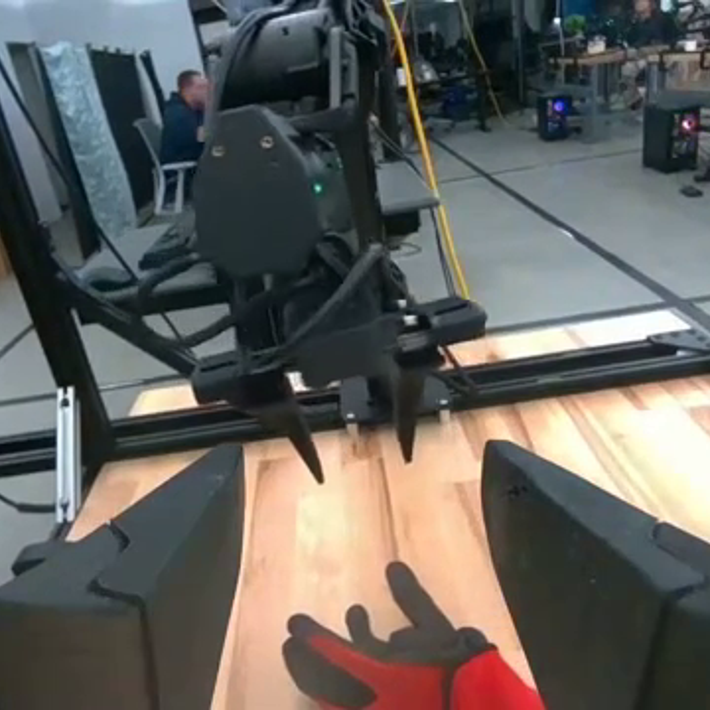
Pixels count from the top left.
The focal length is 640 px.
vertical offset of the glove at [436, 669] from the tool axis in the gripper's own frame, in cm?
25.2 cm down
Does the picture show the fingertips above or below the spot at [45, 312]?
below
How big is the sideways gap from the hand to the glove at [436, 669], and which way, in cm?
6.7 cm to the right
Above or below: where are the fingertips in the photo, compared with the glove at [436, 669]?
above
